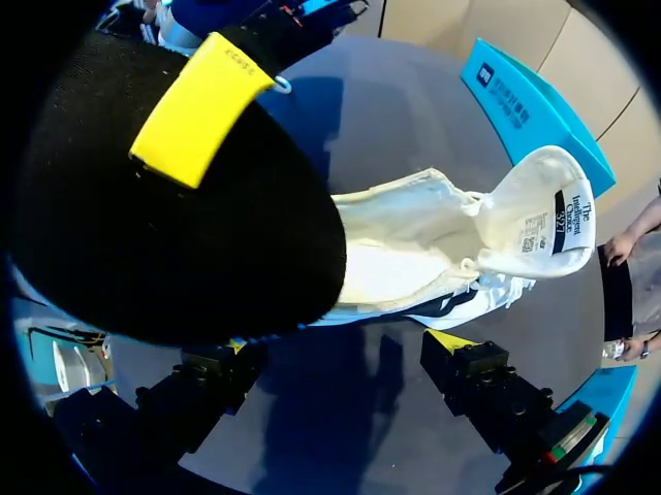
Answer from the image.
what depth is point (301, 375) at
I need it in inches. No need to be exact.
7 inches

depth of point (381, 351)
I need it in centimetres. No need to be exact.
19 centimetres

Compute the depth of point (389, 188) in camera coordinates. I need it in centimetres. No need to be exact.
12 centimetres

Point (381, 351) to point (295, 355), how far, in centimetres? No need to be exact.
8 centimetres

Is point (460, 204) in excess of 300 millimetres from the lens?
no

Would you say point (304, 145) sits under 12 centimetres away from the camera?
no

